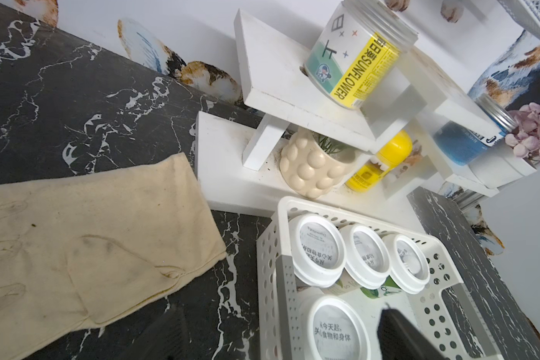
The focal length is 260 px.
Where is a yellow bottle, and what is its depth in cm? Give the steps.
Position in the image: (395, 151)
Edge pixels: (353, 189), (410, 138)
Size in pixels = √((410 − 353)² + (189 − 138)²) = 76 px
Real size ≈ 12.5 cm
Depth = focal length × real size ÷ size in pixels = 260 × 12.5 ÷ 76 = 42.8 cm
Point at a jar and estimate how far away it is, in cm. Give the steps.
Position in the image: (362, 42)
Edge pixels: (325, 26), (385, 74)
Size in pixels = √((385 − 325)² + (74 − 26)²) = 77 px
Real size ≈ 7.6 cm
Depth = focal length × real size ÷ size in pixels = 260 × 7.6 ÷ 77 = 25.7 cm
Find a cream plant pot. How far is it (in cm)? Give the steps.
Position in the image: (313, 172)
Edge pixels: (281, 152), (342, 178)
Size in pixels = √((342 − 281)² + (178 − 152)²) = 66 px
Real size ≈ 9.6 cm
Depth = focal length × real size ÷ size in pixels = 260 × 9.6 ÷ 66 = 37.8 cm
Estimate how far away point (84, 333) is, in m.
0.19
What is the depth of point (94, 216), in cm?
22.7
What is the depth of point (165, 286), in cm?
22.9
